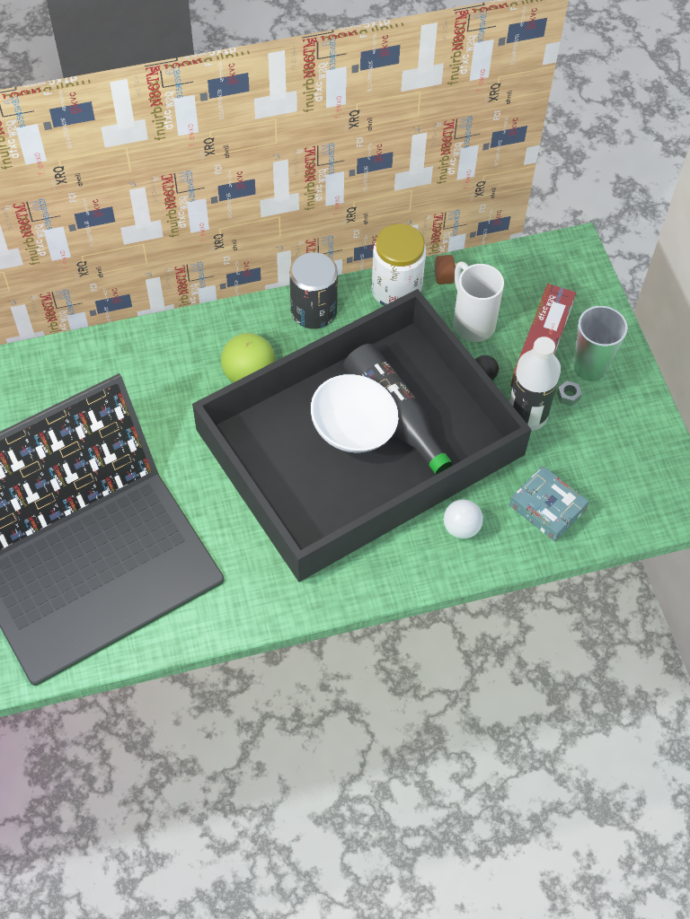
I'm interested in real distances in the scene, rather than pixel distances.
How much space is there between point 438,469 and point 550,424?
0.208 meters

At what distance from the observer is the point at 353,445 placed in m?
2.044

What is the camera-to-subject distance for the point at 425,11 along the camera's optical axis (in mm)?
3691

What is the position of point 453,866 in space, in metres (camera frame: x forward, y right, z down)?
(2.579, 0.201, 0.757)

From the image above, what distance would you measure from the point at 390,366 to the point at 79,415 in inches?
18.88

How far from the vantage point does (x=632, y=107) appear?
3.532 metres

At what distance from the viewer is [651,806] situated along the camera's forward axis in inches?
103.95

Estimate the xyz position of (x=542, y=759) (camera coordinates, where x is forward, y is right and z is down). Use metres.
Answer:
(2.682, 0.381, 0.581)

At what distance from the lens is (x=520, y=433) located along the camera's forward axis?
2027mm

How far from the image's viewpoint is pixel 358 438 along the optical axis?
6.738ft

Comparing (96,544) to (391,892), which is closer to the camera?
(96,544)

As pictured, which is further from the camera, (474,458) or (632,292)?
(632,292)

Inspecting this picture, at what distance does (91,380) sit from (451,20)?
808 millimetres

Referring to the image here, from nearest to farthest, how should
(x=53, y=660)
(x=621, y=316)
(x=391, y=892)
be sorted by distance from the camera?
(x=53, y=660)
(x=621, y=316)
(x=391, y=892)

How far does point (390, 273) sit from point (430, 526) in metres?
0.405

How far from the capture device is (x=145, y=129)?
2.233 meters

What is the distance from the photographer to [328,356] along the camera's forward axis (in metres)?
2.140

